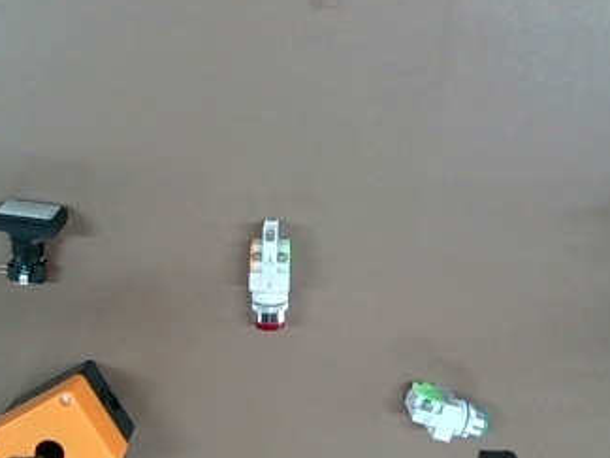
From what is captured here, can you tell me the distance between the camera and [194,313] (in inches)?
23.21

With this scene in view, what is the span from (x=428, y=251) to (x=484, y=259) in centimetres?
4.6

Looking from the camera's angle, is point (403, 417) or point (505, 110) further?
point (403, 417)

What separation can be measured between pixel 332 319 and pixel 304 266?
0.05 meters

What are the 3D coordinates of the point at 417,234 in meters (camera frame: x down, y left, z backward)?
(0.004, -0.089, -0.581)

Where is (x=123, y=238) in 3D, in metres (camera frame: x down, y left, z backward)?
(0.007, 0.142, -0.575)

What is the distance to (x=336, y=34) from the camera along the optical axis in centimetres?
54.6

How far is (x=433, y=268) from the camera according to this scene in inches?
23.09

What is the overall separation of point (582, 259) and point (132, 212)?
36.1cm

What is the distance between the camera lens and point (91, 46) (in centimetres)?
54.4

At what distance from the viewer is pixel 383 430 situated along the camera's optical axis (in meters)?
0.61

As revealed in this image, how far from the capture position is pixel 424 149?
1.858 feet

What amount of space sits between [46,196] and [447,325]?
334mm

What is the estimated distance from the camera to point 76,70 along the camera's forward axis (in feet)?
1.80

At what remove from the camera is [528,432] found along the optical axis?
2.026ft

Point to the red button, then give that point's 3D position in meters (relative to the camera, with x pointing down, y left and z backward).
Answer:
(268, 279), at (0.037, 0.027, -0.548)

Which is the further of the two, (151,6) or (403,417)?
(403,417)
